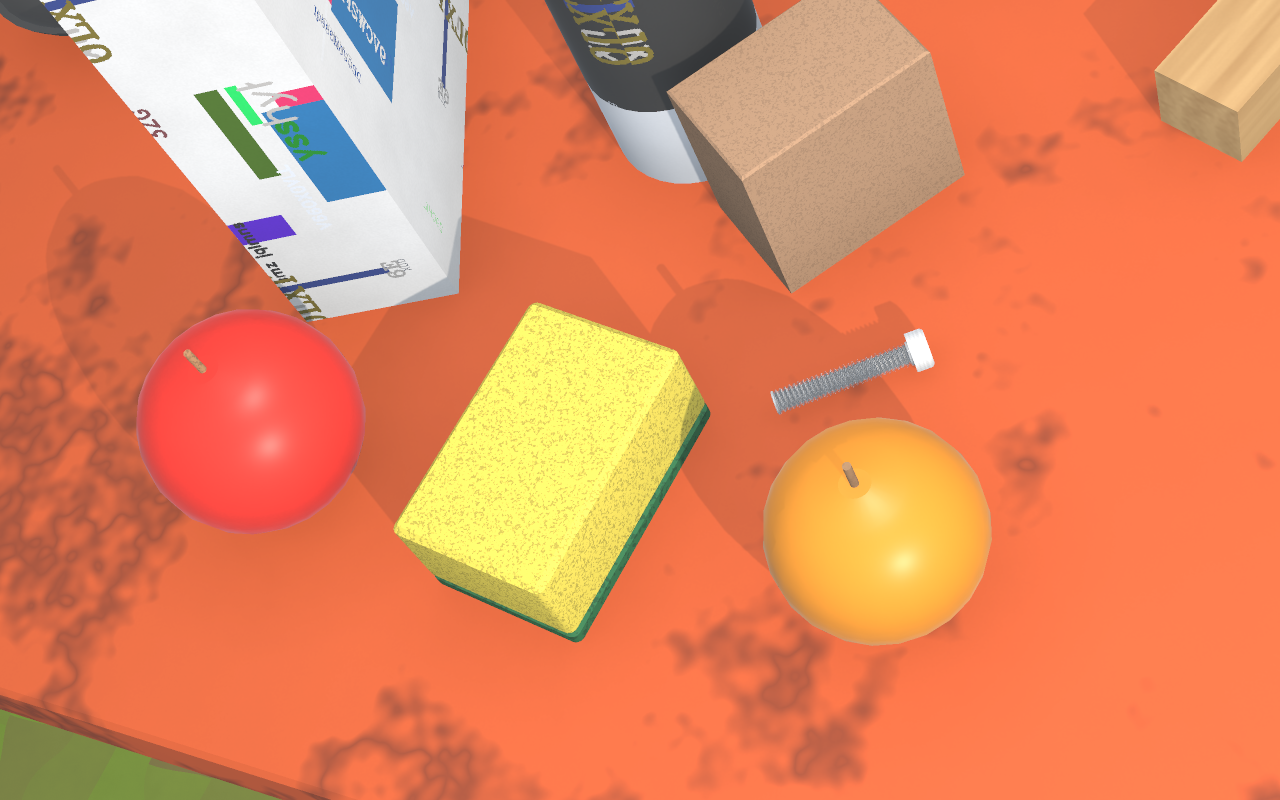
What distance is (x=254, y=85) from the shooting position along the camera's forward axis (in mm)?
591

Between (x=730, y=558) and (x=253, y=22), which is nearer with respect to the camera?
(x=253, y=22)

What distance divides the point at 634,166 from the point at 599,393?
0.389 feet

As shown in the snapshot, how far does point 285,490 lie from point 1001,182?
24.4cm

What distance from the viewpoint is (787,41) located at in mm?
614

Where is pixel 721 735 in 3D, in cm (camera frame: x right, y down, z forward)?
(2.3, 9.6, 57.9)

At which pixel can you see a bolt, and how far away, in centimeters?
[857,372], 61.5 centimeters

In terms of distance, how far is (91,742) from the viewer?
1.545m

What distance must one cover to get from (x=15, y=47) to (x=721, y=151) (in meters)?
0.358

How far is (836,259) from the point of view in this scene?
645mm

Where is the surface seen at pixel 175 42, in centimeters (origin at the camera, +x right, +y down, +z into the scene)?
(-13.2, -10.1, 57.4)

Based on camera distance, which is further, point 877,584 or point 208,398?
point 208,398

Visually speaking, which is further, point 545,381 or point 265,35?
point 545,381

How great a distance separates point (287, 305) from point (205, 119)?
11.5 cm

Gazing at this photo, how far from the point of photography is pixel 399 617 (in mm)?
631

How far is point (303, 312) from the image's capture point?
69.5 centimetres

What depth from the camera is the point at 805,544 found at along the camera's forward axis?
21.31 inches

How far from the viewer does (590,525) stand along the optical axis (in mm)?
588
